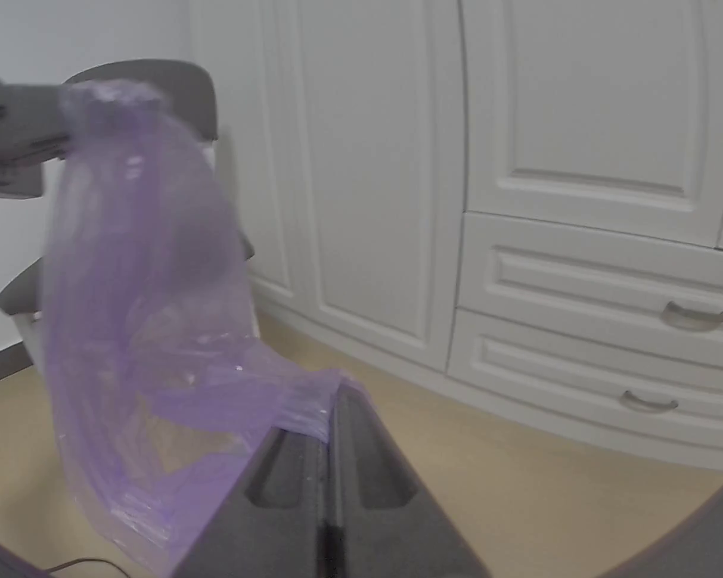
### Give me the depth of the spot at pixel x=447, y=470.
56.2 centimetres

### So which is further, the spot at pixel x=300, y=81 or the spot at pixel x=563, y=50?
the spot at pixel x=300, y=81

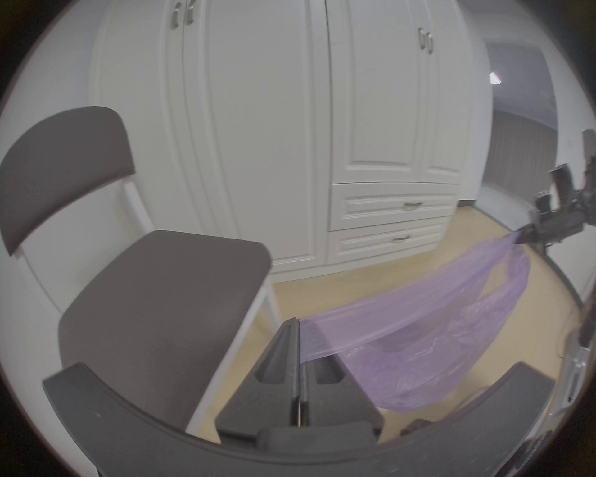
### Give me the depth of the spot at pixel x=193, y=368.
10.6 centimetres

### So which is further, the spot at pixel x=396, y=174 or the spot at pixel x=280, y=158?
the spot at pixel x=396, y=174

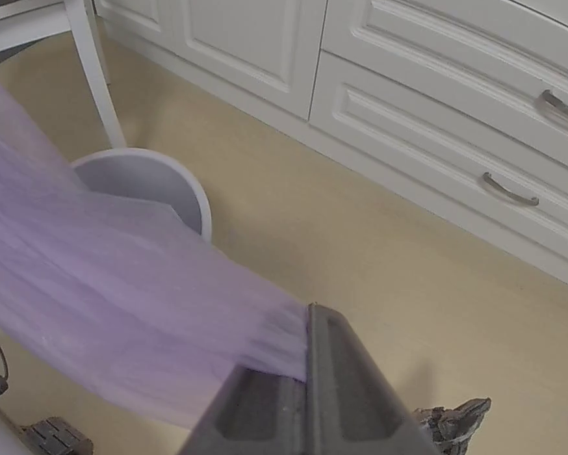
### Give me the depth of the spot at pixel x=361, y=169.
69.7 centimetres

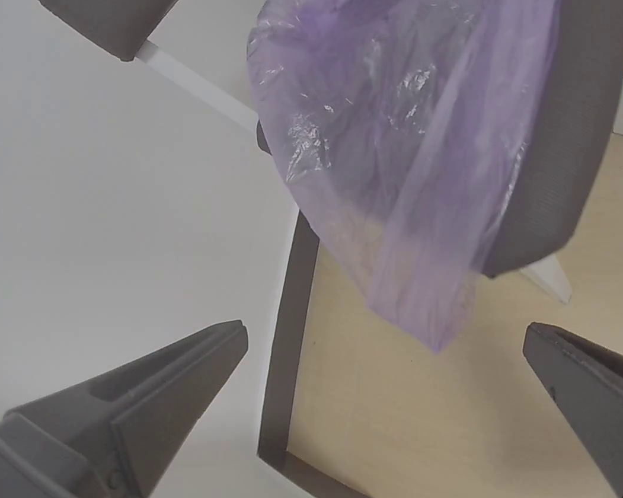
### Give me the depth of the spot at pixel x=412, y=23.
16.2 centimetres

